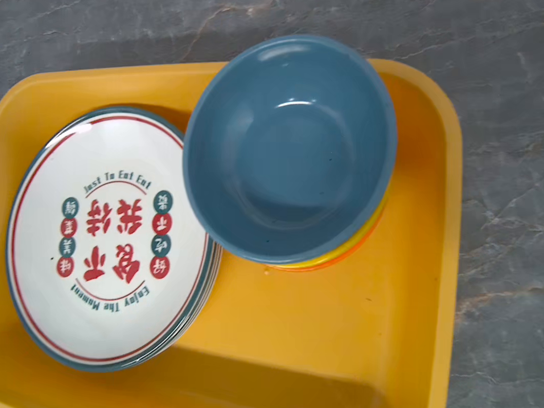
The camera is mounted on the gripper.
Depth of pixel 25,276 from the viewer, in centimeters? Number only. 27.3
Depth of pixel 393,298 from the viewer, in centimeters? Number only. 25.6
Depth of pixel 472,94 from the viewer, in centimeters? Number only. 28.2
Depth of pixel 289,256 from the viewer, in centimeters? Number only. 18.0
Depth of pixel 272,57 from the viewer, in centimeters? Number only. 20.4
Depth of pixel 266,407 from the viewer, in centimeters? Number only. 25.1
